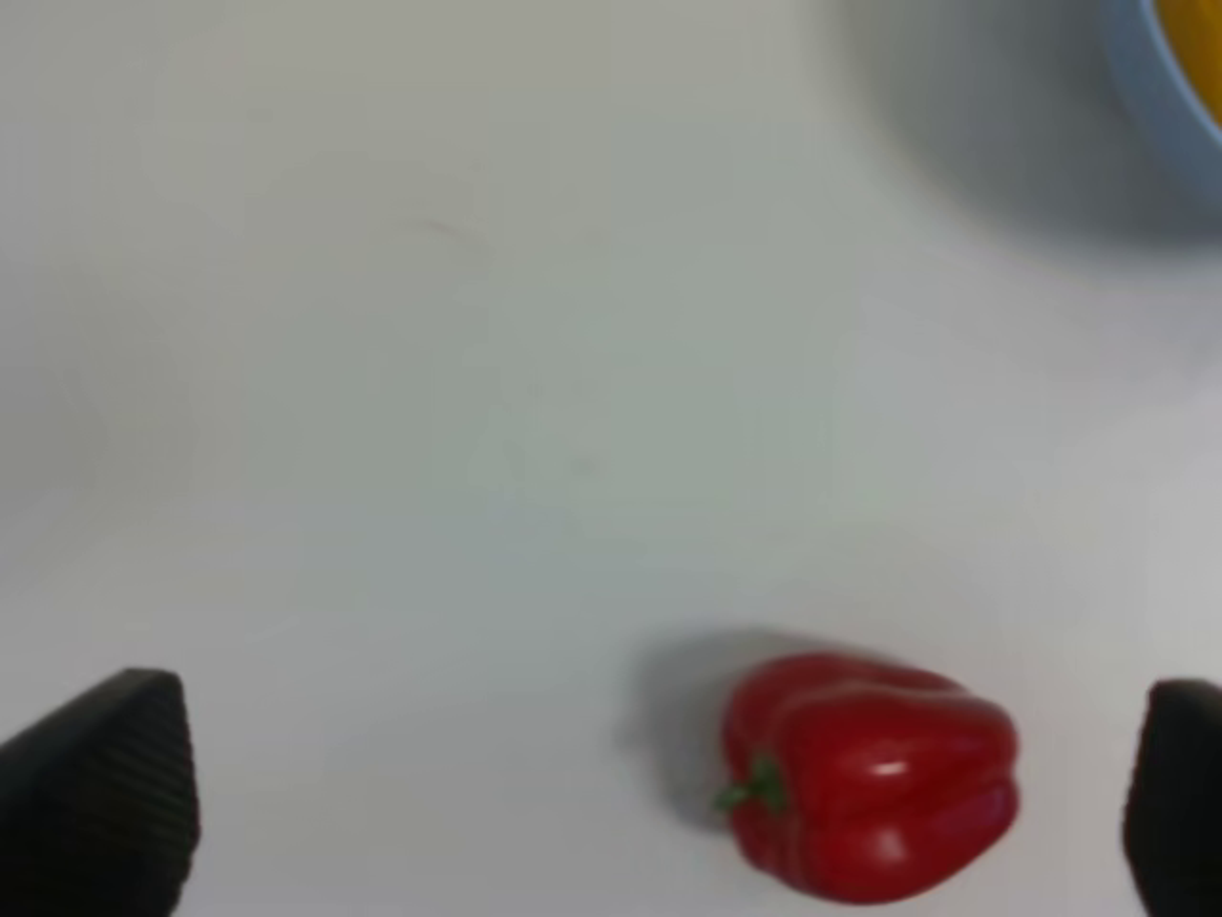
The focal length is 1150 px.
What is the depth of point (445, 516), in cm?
36.1
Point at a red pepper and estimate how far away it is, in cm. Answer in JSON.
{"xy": [871, 768], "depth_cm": 32.2}
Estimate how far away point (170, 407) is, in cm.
35.7
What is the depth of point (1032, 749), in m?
0.39
